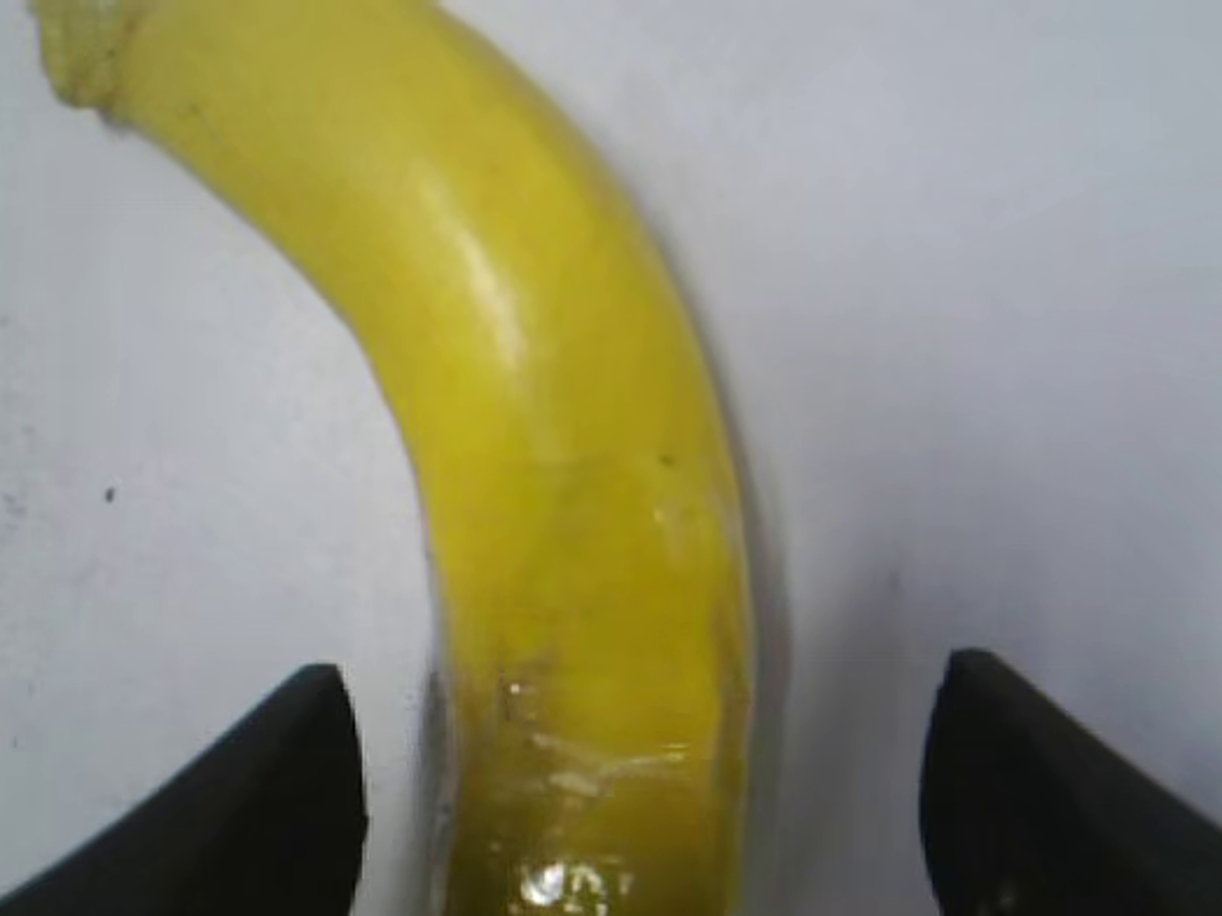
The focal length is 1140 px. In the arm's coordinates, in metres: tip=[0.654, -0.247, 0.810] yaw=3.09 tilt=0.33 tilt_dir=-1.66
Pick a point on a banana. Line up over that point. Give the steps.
Banana: pixel (575, 536)
Spot straight below the gripper: (648, 758)
Offset right in the image ≈ -0.007 m
Offset up in the image ≈ 0.025 m
Image right, in the arm's axes = (cos(yaw), sin(yaw)) = (cos(3.09), sin(3.09)) = (-0.999, 0.052)
Image up, in the arm's axes = (-sin(yaw), cos(yaw)) = (-0.052, -0.999)
Move = offset right × image right + offset up × image up = -0.007 × (-0.999, 0.052) + 0.025 × (-0.052, -0.999) = (0.006, -0.025) m
Target = tip + move = (0.654, -0.247) + (0.006, -0.025) = (0.660, -0.272) m
Distance to move = √(0.006² + (-0.025)²) = 0.026 m
Lined up before moving (within 0.02 m)? 0.026 ≥ 0.02, so no
